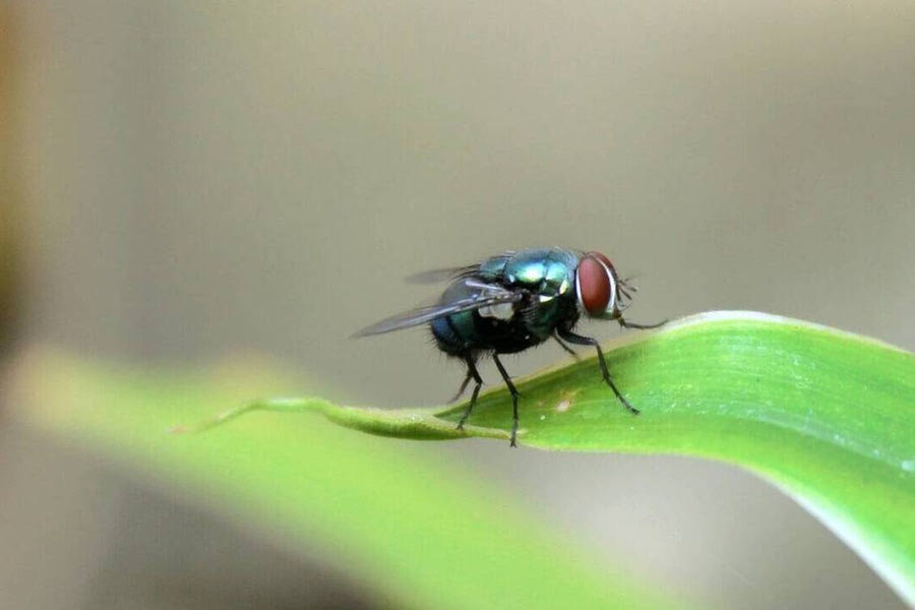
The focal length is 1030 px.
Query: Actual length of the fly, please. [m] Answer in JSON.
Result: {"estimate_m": 0.012}
